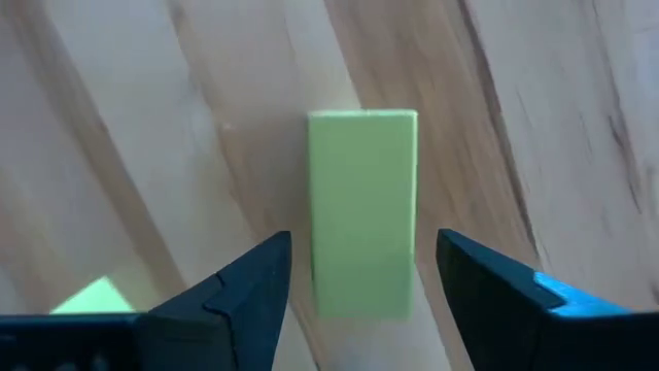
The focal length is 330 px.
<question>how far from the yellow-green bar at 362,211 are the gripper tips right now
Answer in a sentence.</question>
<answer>The distance from the fingertips to the yellow-green bar at 362,211 is 20 mm.</answer>
